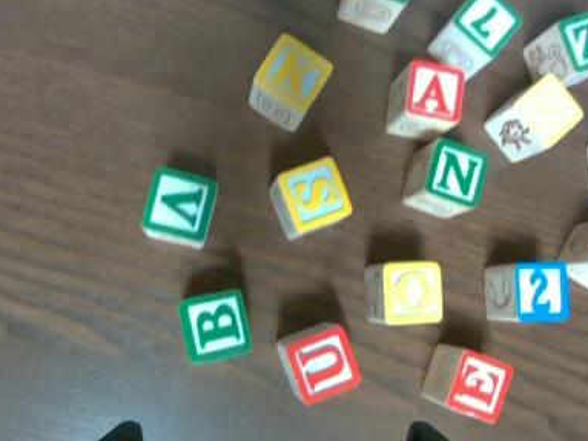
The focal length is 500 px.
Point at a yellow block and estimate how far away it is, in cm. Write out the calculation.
Position in the image: (410, 277)
Edges: (412, 261), (412, 323)
Span in pixels = 323 − 261 = 62 px
Actual span ≈ 3.0 cm
Depth = focal length × actual span / span in pixels = 500 × 3.0 / 62 = 24.2 cm
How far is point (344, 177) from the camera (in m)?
0.275
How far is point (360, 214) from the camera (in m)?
0.275
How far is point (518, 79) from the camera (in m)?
0.292
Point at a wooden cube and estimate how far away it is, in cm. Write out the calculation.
Position in the image: (294, 69)
Edges: (266, 115), (310, 49)
Span in pixels = √((310 − 266)² + (115 − 49)²) = 79 px
Actual span ≈ 3.9 cm
Depth = focal length × actual span / span in pixels = 500 × 3.9 / 79 = 24.7 cm
